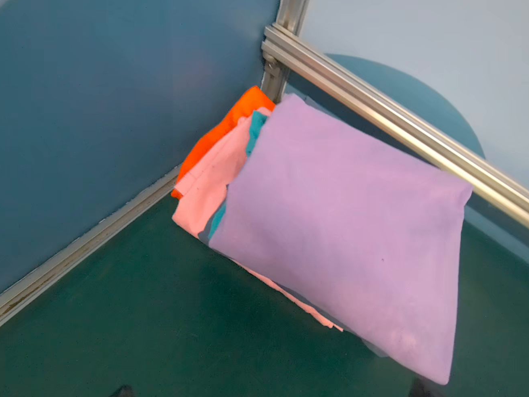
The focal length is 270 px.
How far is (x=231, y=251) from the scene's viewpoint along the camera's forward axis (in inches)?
7.99

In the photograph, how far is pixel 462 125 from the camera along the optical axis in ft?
1.307

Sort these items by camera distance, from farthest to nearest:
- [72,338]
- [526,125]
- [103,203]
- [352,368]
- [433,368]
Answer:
[526,125], [103,203], [352,368], [72,338], [433,368]

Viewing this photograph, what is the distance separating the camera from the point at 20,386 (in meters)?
0.194

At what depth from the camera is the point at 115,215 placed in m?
0.302

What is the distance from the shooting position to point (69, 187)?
263 mm

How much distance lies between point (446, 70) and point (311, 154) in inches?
10.99

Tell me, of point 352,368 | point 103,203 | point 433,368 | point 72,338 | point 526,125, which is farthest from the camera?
point 526,125

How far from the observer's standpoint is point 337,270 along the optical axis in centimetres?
20.4

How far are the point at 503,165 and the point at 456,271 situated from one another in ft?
0.874

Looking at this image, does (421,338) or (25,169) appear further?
(25,169)

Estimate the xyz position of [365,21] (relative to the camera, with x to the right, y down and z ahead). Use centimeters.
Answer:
(14.5, -23.3, 39.7)

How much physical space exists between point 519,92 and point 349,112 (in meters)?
0.215

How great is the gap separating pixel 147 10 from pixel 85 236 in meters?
0.209

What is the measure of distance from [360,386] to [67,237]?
322 mm

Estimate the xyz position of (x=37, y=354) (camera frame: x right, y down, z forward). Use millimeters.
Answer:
(-175, 113, 207)

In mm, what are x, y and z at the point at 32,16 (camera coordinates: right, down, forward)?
(-148, -108, 187)

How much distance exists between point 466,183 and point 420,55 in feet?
0.661

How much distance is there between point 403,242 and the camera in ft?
0.750

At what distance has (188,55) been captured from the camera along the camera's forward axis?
1.034ft

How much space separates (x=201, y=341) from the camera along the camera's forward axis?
0.238 metres

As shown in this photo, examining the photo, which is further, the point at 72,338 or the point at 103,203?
the point at 103,203

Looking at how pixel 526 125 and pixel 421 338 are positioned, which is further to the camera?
pixel 526 125
